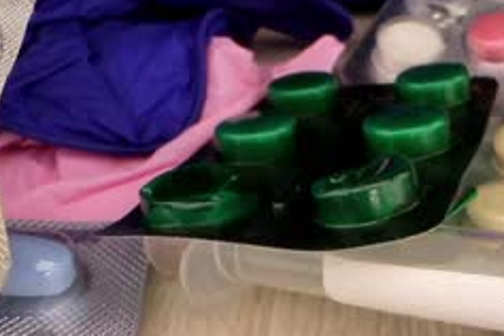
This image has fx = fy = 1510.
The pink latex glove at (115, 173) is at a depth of 224 mm.
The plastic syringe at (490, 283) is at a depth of 185 mm.
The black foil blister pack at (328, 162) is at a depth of 204 mm.
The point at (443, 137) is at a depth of 200 mm.
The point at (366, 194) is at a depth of 186 mm.
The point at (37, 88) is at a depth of 228 mm.
